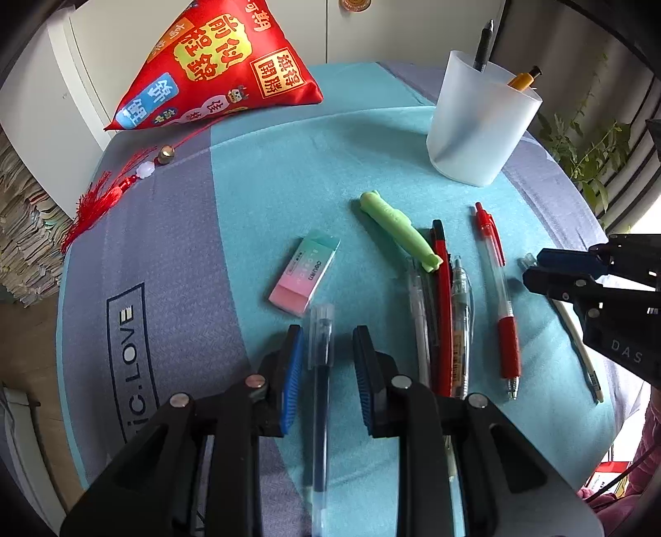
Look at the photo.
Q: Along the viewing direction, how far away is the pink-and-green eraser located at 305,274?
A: approx. 0.132 metres
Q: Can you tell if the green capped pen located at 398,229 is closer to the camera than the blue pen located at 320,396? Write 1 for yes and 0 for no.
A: 0
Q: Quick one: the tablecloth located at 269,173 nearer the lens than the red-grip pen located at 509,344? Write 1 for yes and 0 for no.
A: 0
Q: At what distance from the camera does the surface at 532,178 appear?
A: approx. 0.195 metres
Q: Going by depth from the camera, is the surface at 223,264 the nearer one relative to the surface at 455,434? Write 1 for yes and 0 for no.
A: 0
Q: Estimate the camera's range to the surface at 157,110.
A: approx. 0.145 metres
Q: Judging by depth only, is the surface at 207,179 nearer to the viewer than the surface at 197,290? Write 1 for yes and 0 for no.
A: 0
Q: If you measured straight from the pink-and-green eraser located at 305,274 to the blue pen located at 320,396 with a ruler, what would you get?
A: approx. 0.063 metres
